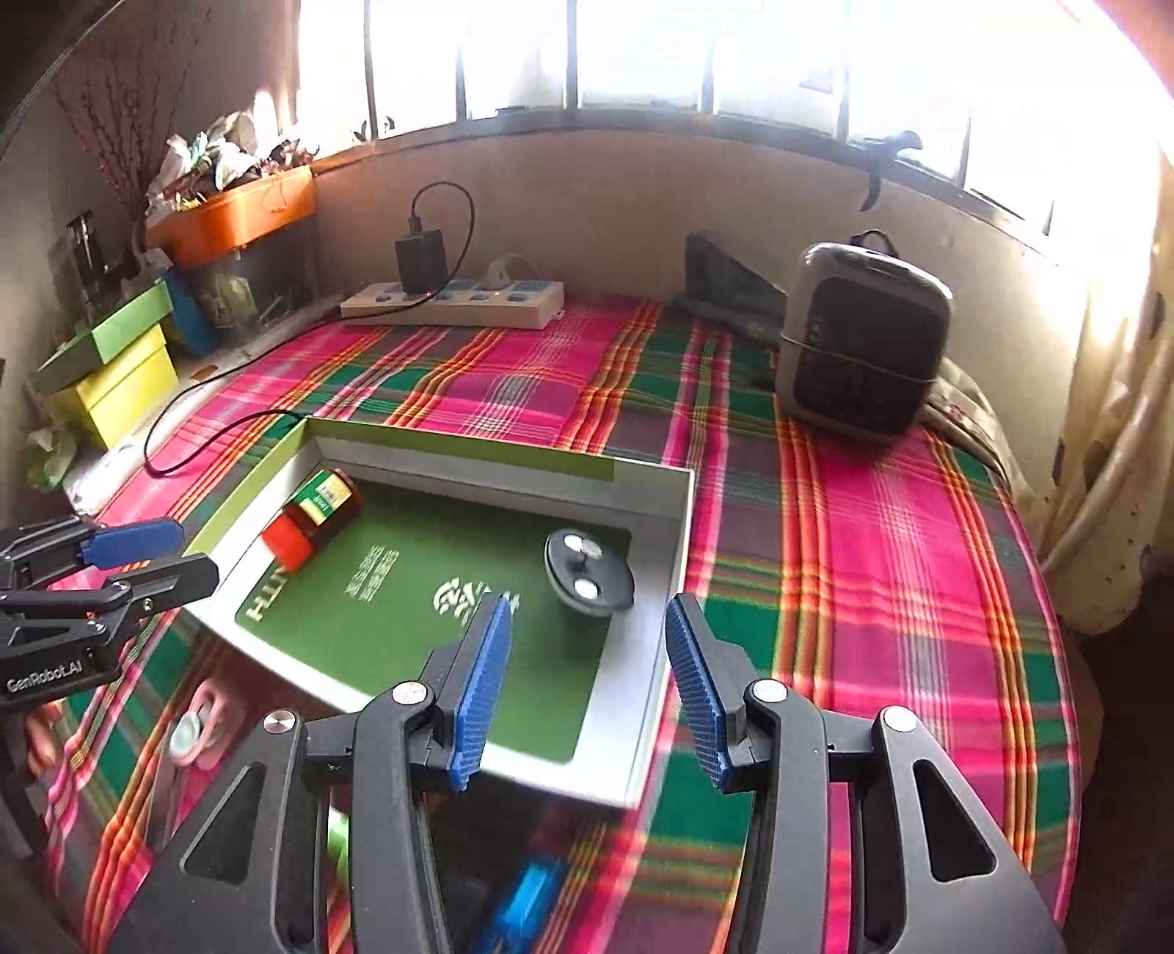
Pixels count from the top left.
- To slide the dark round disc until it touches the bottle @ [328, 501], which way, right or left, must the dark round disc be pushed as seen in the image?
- left
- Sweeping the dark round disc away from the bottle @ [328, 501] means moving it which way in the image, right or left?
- right
